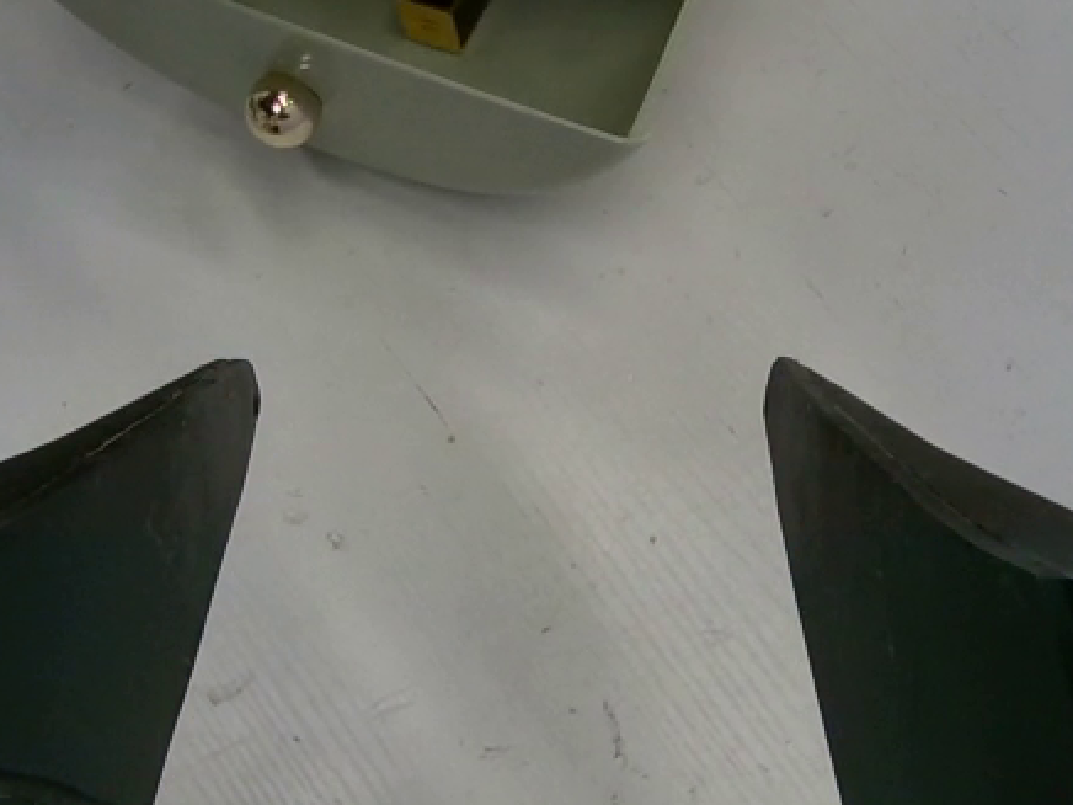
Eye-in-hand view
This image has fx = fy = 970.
| the round metal knob at (284, 107) measured width | 0.022 meters |
| the round metal knob at (284, 107) distance to camera | 0.291 meters |
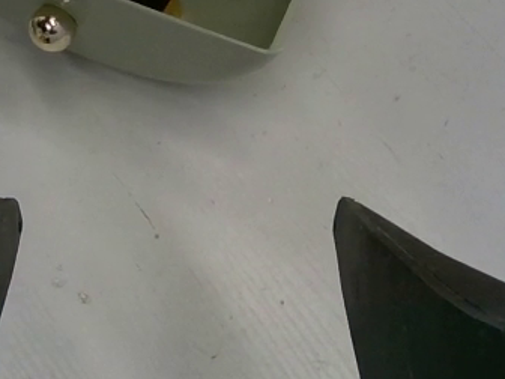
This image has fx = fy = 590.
| the round metal knob at (51, 24) distance to camera | 0.280 meters |
